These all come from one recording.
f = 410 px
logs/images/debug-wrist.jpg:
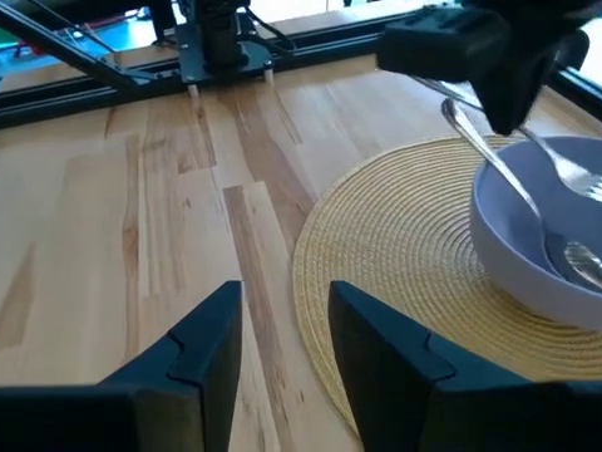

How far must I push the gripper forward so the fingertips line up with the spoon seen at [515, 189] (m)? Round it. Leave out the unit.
0.18

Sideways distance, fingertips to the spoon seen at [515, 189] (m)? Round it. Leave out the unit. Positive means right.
0.17

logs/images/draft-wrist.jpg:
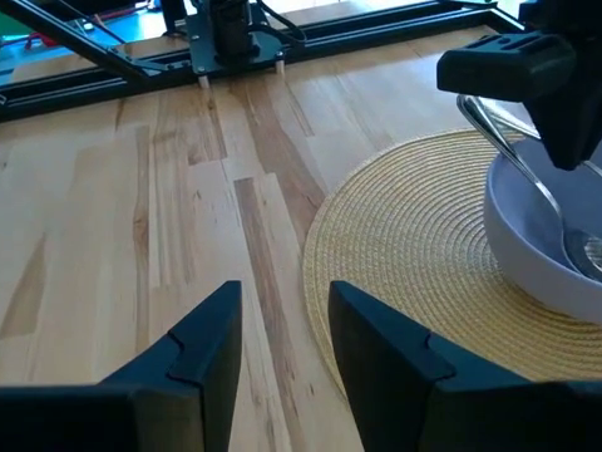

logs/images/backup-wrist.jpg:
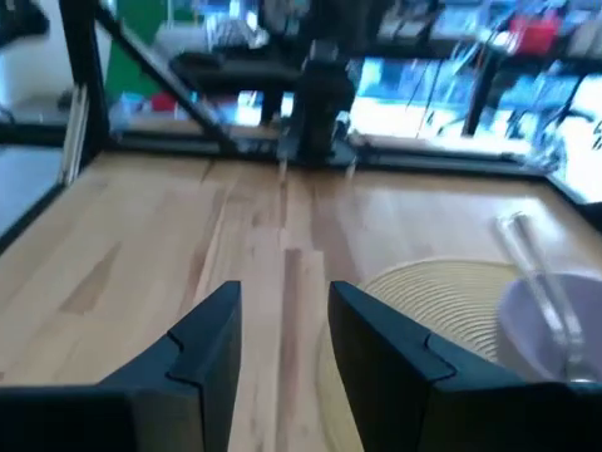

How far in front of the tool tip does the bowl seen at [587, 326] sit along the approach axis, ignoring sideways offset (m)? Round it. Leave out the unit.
0.19

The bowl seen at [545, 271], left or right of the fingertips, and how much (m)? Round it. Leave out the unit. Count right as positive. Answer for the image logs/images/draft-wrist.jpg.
0.15

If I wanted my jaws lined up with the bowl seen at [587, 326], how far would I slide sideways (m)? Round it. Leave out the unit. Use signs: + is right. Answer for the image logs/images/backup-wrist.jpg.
0.26

